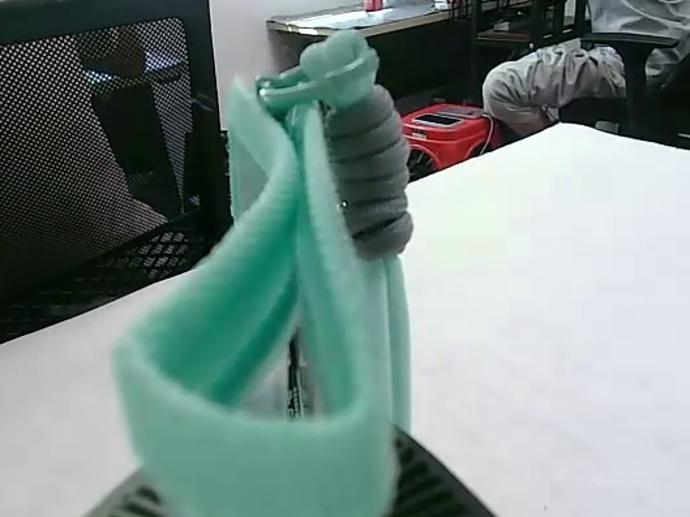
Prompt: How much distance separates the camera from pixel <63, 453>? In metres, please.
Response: 0.308 meters from the camera.

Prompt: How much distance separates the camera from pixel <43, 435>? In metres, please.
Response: 0.324 meters from the camera.

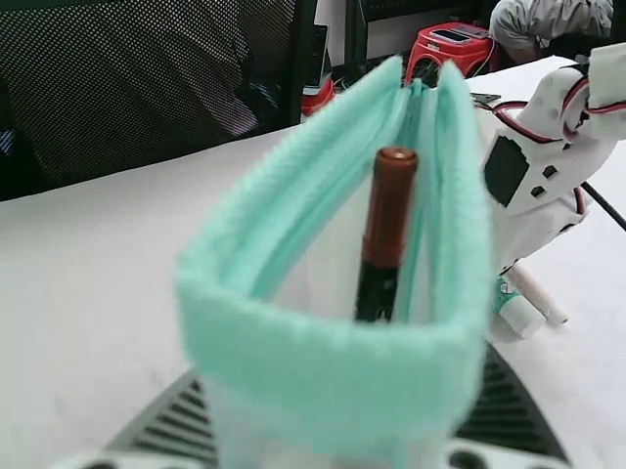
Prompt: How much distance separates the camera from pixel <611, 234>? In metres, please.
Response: 0.382 meters from the camera.

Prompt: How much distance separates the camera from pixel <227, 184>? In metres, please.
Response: 0.407 meters from the camera.

